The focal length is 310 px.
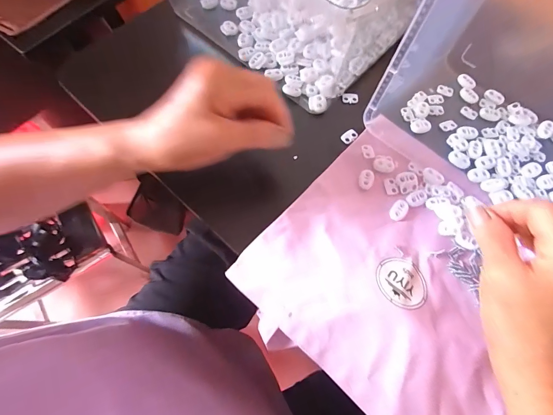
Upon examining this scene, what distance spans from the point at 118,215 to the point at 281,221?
3.174 feet

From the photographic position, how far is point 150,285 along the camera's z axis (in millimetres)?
460

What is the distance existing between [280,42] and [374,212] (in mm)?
231

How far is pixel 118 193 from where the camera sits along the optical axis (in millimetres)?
1078

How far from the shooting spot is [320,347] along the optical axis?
260 millimetres

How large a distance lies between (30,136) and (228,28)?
0.256 m

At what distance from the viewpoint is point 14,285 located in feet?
2.242

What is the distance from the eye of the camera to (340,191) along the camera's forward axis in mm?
319

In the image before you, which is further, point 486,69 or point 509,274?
point 486,69

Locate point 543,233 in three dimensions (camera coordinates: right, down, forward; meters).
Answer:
(0.177, 0.017, 0.206)

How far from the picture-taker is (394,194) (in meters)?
0.317

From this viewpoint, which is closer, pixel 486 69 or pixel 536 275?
pixel 536 275

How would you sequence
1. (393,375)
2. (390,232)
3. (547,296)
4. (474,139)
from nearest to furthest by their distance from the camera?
1. (547,296)
2. (393,375)
3. (390,232)
4. (474,139)

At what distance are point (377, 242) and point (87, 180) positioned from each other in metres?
0.265

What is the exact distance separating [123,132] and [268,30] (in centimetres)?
23.9

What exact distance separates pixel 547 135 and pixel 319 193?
26.3cm

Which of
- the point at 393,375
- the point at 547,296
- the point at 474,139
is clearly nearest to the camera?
the point at 547,296

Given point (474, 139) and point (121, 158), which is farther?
point (474, 139)

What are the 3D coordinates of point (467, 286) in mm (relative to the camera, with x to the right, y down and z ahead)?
(175, 72, 285)

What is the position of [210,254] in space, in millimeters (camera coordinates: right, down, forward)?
(-103, 74, 487)

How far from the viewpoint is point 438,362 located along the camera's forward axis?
9.90 inches

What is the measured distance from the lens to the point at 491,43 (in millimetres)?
345

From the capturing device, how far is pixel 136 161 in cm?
24.9
